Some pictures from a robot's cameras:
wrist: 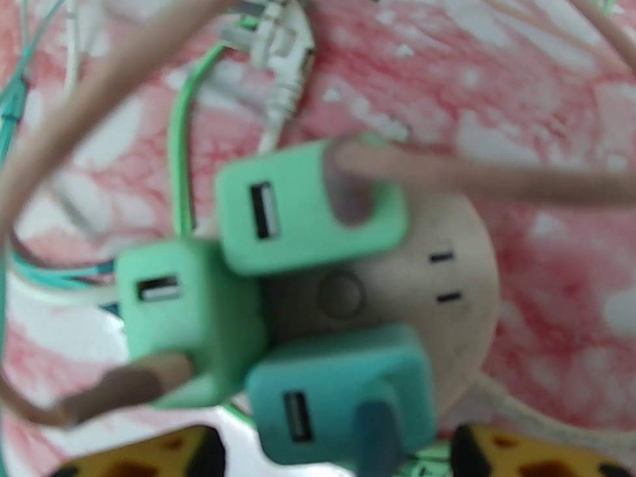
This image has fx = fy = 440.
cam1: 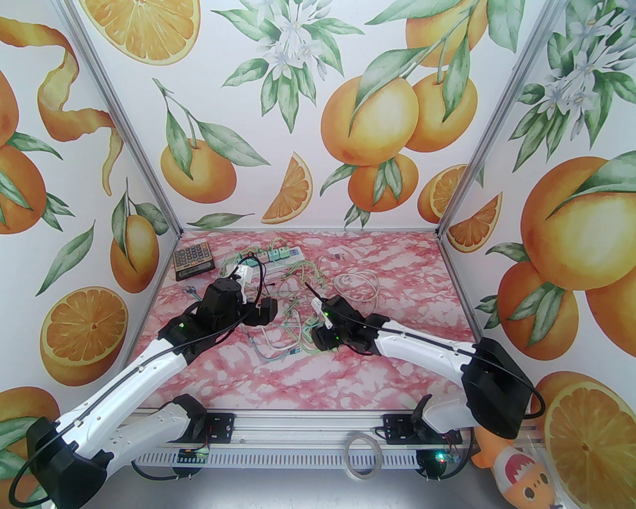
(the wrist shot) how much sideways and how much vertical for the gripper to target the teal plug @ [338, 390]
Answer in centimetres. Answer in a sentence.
Translate 0.2cm to the left and 1.7cm up.
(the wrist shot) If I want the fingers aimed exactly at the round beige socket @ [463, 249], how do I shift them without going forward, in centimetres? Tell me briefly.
3.6cm to the right and 2.2cm up, roughly.
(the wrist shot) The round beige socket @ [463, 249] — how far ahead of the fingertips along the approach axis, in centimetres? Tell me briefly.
About 5.7cm.
